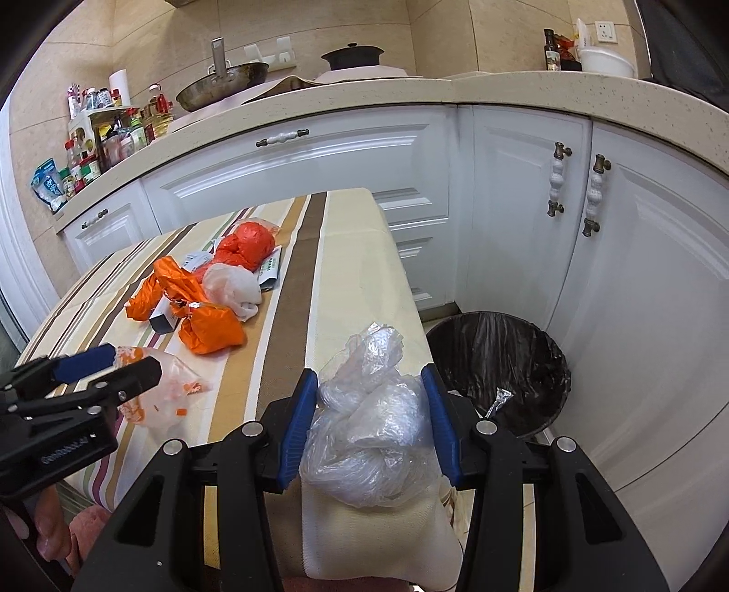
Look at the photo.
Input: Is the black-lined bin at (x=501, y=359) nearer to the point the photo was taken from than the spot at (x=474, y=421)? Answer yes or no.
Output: no
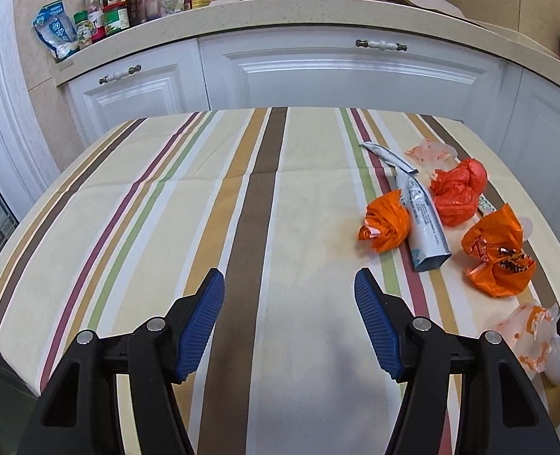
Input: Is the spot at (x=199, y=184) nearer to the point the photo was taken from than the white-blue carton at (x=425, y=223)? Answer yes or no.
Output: no
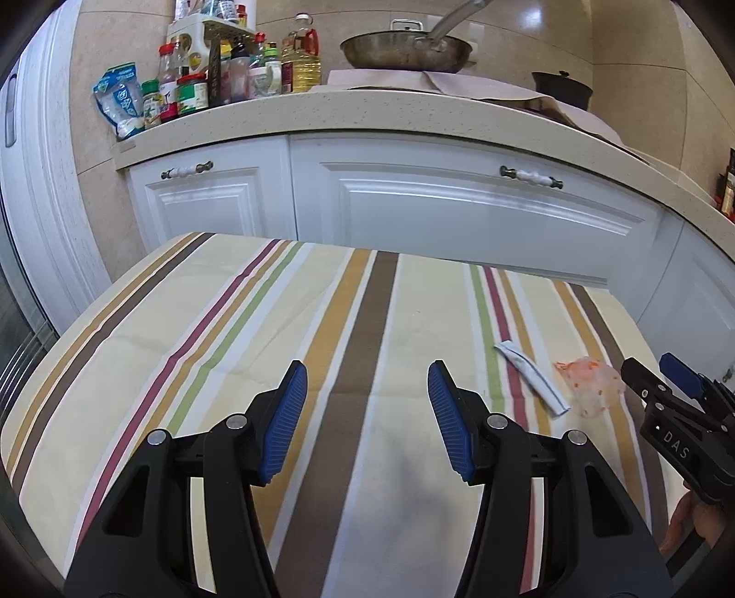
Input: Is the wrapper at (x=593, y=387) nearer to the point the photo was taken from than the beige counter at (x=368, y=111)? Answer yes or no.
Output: yes
